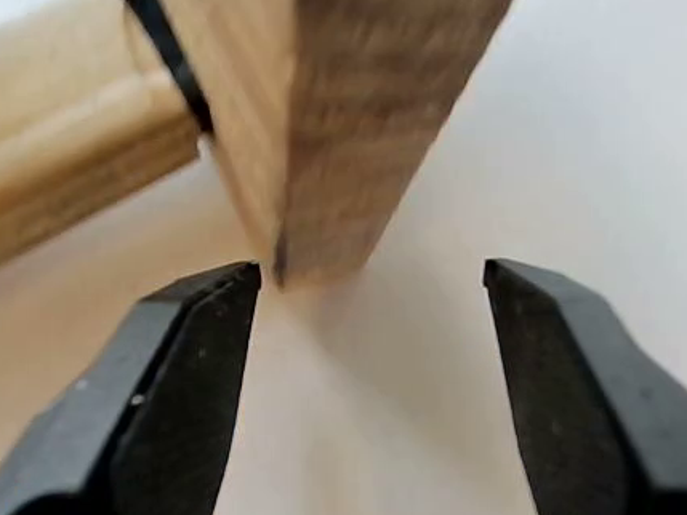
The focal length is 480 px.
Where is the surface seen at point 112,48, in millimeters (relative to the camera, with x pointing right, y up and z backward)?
(-40, 37, -89)

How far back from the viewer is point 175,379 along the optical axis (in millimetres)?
67

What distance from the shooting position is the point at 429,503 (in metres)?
0.101

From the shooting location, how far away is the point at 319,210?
83 mm

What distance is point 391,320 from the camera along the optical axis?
0.372 ft

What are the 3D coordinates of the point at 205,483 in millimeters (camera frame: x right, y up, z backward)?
(-20, -34, -77)

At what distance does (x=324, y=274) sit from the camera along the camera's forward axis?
113 millimetres

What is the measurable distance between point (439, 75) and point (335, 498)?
0.083 meters

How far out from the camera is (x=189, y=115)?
0.291ft

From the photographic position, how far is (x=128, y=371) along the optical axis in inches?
2.51

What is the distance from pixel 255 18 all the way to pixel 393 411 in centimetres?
8.3

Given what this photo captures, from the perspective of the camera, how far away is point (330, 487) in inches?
3.99

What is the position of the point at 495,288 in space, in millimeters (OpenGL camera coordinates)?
(29, -6, -91)

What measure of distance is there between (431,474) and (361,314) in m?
0.037

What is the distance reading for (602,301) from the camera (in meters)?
0.068

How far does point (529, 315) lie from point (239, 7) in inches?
2.40
